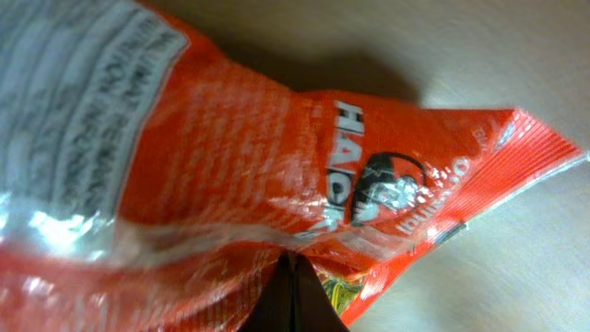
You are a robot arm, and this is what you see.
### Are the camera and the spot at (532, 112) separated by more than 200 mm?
no

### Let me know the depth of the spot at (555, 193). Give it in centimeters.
approximately 13.7 cm

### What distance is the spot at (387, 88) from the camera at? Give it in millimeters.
approximately 95 mm

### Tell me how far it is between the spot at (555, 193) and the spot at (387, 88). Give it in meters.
approximately 0.107 m

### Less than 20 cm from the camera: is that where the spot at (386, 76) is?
yes

